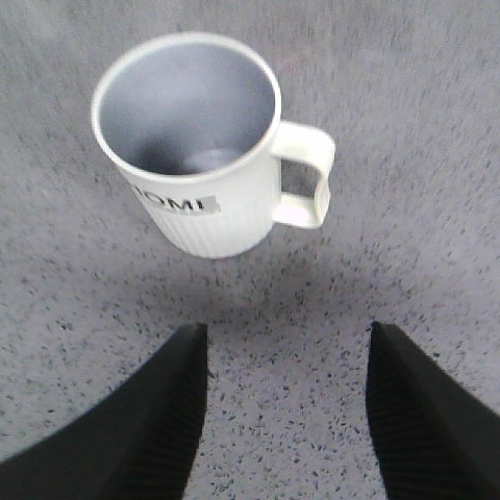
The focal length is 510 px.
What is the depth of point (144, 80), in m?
0.252
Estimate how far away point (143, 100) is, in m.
0.259
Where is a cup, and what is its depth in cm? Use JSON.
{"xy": [186, 120], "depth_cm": 29.4}
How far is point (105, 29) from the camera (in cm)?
37.5
